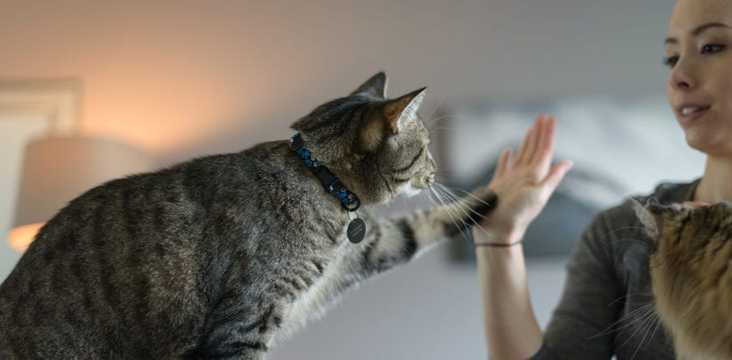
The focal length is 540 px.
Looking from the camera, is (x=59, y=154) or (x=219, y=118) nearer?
(x=59, y=154)

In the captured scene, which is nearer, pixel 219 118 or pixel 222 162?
pixel 222 162

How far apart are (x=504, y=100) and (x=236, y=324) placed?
154 cm

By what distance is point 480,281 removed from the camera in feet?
3.33

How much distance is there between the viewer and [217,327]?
631mm

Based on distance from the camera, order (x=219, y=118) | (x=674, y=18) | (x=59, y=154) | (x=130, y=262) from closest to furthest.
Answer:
(x=130, y=262) → (x=674, y=18) → (x=59, y=154) → (x=219, y=118)

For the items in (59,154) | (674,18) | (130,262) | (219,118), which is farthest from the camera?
(219,118)

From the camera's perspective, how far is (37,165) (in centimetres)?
149

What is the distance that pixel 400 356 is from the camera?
1.78 m

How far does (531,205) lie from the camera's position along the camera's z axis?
918 mm

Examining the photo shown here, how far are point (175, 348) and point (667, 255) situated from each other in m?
0.65

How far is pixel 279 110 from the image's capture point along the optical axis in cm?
183

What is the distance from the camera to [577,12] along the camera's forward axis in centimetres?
206

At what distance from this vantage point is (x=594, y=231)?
106 centimetres

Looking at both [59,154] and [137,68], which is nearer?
[59,154]

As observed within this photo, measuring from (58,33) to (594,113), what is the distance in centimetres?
189

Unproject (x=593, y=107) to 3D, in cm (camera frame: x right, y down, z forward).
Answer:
(82, -26, 196)

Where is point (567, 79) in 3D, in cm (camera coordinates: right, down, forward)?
(74, -37, 201)

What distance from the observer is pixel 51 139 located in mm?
1519

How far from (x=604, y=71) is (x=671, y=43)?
1203 mm

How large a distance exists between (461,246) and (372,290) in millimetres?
336

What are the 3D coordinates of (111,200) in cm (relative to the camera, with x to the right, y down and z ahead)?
(-35, 3, 74)

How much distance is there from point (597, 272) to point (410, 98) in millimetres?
557
